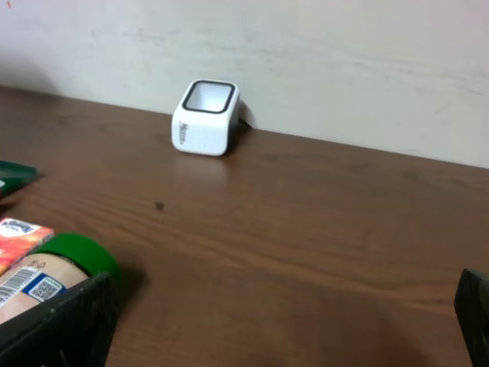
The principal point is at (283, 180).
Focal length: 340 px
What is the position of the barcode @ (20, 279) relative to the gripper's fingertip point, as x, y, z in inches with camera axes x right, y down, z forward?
-6.6, 1.1, 4.5
